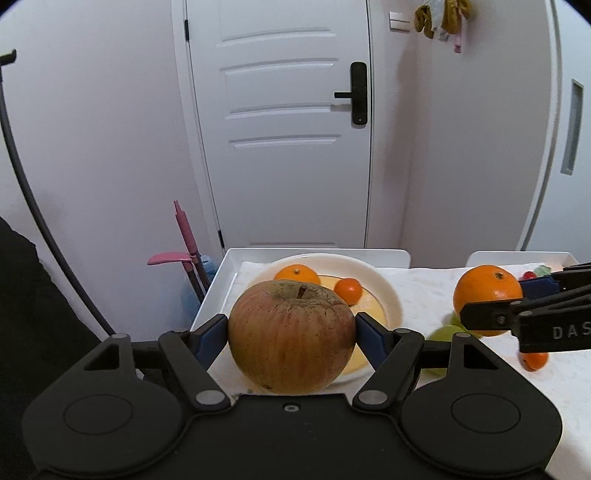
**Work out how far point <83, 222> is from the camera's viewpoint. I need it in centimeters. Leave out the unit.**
57.4

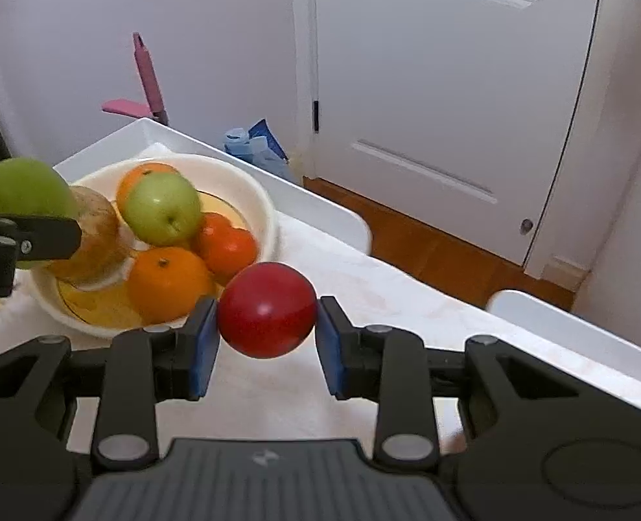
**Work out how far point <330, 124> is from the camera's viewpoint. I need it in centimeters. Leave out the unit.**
149.9

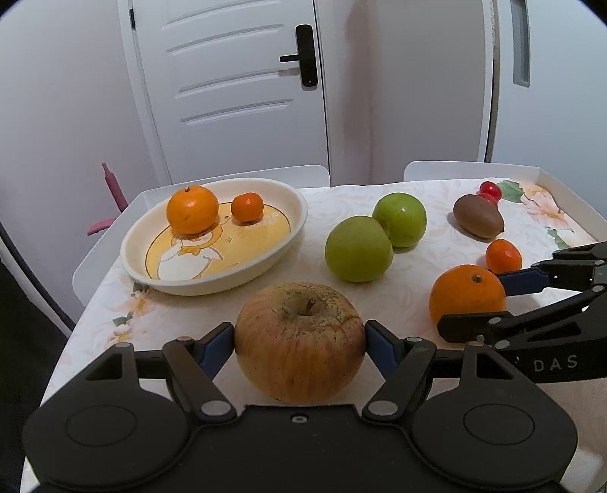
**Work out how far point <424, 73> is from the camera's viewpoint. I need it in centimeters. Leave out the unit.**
51.9

